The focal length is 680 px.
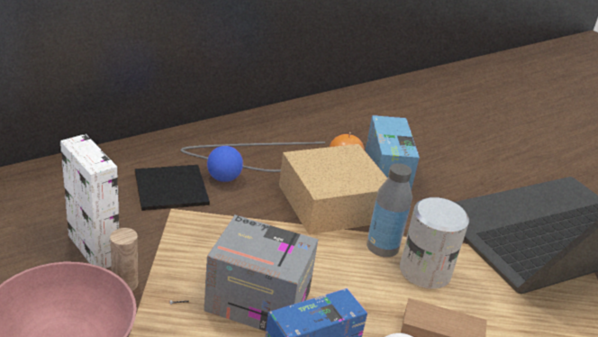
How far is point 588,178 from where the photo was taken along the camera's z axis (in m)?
1.270

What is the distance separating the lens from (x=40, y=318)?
82.8 cm

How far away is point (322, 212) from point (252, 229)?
16.9 centimetres

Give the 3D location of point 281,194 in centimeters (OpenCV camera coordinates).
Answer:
(-2.9, 4.2, 111.8)

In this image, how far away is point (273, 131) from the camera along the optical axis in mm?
1285

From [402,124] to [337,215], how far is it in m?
0.256

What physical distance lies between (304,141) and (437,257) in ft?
1.363

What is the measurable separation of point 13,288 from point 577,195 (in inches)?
35.80

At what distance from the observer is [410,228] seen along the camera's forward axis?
3.122 feet

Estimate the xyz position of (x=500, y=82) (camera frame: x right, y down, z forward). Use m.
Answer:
(0.460, -0.197, 1.585)

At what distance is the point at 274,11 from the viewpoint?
1263mm

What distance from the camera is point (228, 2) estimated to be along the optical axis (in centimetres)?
119.3

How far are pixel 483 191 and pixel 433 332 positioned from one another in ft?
1.308

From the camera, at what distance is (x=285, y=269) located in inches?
32.51

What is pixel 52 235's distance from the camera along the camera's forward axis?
96.8 cm

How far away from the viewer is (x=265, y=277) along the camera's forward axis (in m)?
0.819

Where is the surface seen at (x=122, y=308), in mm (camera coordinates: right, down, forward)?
(-213, 170, 823)
